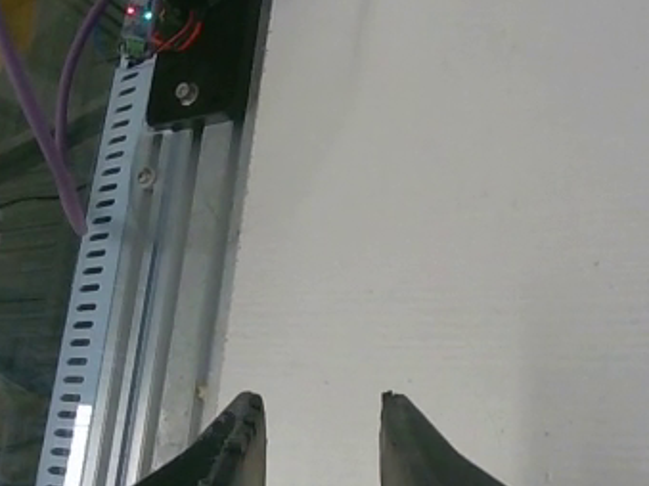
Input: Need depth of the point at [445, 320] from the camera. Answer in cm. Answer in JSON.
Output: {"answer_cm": 32.6}
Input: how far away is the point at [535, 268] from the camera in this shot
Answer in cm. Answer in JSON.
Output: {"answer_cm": 31.3}
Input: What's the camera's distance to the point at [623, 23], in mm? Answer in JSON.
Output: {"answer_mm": 331}
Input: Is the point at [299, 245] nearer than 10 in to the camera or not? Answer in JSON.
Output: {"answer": false}
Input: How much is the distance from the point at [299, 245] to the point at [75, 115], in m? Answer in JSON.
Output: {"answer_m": 0.229}
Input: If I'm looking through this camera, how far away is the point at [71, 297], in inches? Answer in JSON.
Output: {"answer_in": 18.0}
